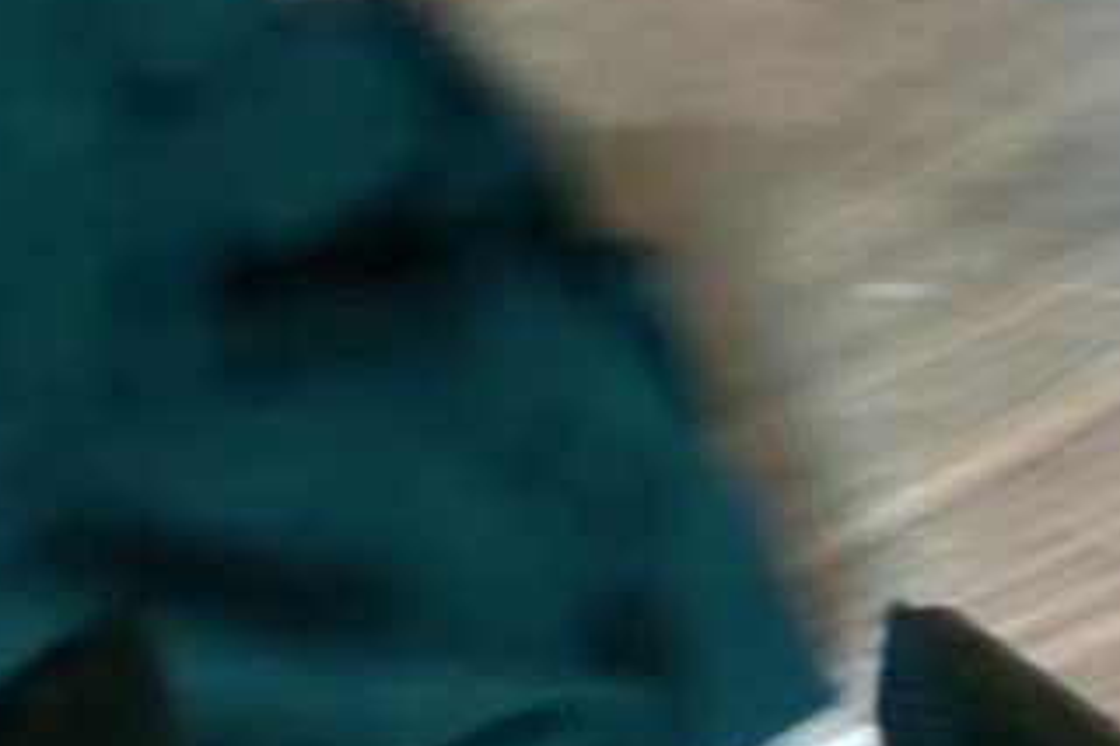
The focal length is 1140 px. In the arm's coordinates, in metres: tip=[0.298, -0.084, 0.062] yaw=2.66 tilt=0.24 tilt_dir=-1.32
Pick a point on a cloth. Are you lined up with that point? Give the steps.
Cloth: at (36, 288)
Going straight down, the gripper lands at: (634, 352)
Gap right in the picture ≈ -0.097 m
Gap up in the picture ≈ 0.004 m
Picture right, in the arm's axes = (cos(yaw), sin(yaw)) = (cos(2.66), sin(2.66)) = (-0.886, 0.463)
Picture up, in the arm's axes = (-sin(yaw), cos(yaw)) = (-0.463, -0.886)
Move = gap right × picture right + gap up × picture up = -0.097 × (-0.886, 0.463) + 0.004 × (-0.463, -0.886) = (0.084, -0.048) m
New position = tip + move = (0.298, -0.084) + (0.084, -0.048) = (0.382, -0.132) m
Distance to move = √(0.084² + (-0.048)²) = 0.097 m
Lined up (within 0.02 m)? 0.097 ≥ 0.02, so no
